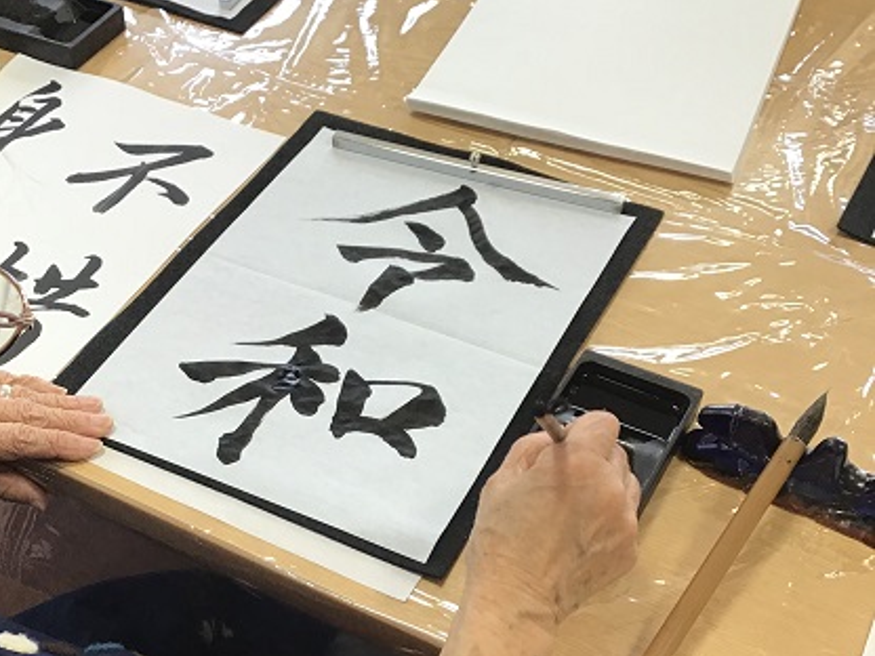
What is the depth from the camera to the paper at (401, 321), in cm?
80.2
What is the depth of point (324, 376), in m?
0.800
